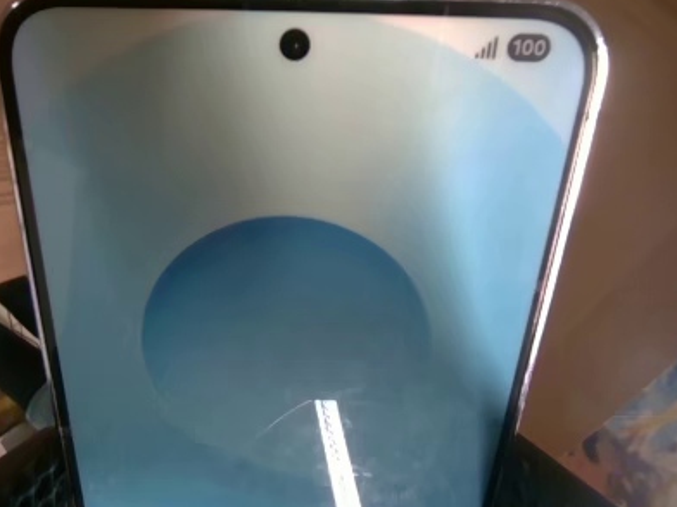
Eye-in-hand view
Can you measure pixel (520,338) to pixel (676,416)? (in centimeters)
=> 254.9 cm
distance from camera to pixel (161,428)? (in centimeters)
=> 8.5 cm
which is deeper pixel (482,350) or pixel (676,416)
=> Pixel (676,416)
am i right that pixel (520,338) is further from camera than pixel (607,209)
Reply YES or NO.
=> NO
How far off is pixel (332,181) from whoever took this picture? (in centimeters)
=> 7.2 cm
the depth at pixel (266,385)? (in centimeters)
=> 8.3 cm
